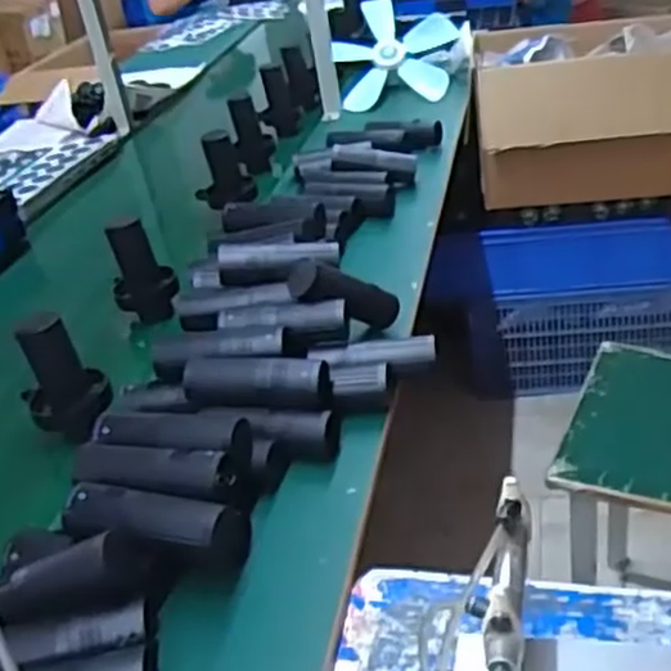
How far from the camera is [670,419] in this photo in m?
1.091

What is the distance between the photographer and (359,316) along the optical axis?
47.98 inches

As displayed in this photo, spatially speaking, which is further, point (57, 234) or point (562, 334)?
point (562, 334)

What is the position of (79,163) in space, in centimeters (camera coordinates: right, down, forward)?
(-59.0, -40.1, 206.1)

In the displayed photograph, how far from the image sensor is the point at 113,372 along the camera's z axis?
1946 mm

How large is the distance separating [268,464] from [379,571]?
181 millimetres

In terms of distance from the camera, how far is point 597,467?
104.8 centimetres

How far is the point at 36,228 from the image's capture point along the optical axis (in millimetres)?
1804

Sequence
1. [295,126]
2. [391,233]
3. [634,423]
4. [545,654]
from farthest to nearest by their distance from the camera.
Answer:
[295,126], [391,233], [634,423], [545,654]

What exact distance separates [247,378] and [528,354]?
1.325 meters

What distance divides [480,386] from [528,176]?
551 millimetres

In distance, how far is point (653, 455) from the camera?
1045mm

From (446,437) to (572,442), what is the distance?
1.051 meters

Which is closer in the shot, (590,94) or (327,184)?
(327,184)

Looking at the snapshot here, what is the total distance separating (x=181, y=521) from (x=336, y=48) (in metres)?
1.588

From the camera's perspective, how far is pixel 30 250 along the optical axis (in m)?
1.763

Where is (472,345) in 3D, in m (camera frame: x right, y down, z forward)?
(0.350, 0.023, 2.154)

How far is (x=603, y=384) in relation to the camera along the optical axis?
1.175 m

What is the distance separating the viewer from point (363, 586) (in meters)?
0.847

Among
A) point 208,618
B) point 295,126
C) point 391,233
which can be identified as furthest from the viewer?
point 295,126

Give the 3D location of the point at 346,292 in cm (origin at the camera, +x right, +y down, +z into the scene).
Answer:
(1.8, -6.0, 119.4)

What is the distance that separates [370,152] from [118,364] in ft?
2.451

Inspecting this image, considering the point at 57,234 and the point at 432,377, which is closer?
the point at 57,234
